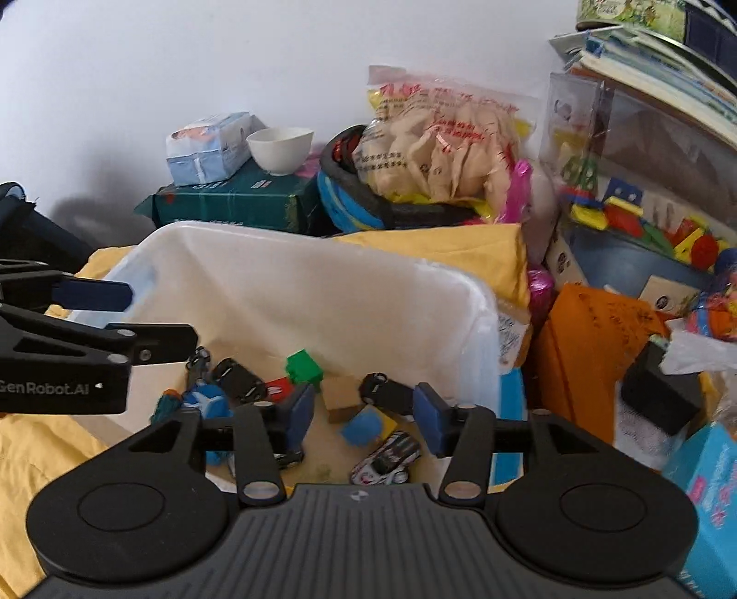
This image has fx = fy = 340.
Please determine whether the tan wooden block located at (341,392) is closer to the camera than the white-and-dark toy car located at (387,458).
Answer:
no
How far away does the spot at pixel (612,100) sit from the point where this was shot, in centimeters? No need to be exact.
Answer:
The spot at pixel (612,100) sits about 22 centimeters away.
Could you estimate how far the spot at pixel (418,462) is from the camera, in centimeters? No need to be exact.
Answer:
It's roughly 26 centimeters from the lens.
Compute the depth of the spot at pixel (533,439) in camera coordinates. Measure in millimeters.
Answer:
74 millimeters, roughly.
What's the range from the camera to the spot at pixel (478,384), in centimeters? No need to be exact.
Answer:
Roughly 17 centimeters.
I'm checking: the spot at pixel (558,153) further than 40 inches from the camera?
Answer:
no
